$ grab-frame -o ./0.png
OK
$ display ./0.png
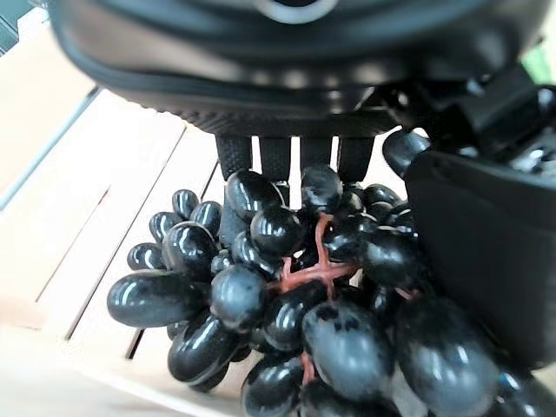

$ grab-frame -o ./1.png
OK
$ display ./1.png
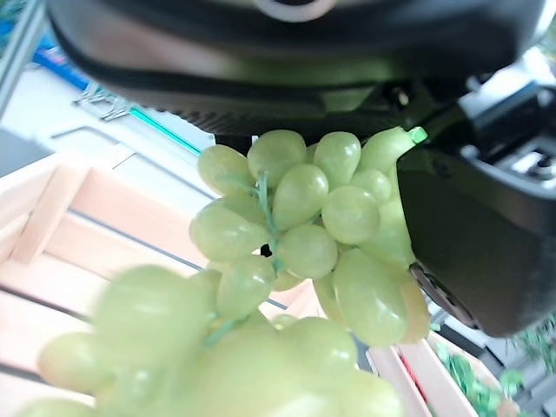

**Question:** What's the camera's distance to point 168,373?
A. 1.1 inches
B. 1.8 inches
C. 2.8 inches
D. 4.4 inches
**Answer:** C

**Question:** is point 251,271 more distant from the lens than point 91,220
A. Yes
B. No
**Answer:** B

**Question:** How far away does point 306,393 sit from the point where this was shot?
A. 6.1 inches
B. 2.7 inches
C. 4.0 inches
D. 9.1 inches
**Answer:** B

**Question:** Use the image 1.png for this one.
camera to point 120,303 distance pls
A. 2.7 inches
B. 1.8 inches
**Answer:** A

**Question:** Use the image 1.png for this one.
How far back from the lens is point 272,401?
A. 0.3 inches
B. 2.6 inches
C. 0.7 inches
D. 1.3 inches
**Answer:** B

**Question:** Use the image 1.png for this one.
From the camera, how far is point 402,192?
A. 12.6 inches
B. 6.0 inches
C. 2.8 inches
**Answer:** C

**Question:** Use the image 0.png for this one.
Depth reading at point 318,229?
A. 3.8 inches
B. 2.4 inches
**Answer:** A

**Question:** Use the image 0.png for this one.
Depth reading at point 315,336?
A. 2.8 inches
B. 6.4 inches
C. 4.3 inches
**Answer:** A

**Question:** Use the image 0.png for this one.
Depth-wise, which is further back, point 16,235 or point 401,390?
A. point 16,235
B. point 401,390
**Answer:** A

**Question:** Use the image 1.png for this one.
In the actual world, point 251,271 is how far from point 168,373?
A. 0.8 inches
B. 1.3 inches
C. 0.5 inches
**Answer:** B

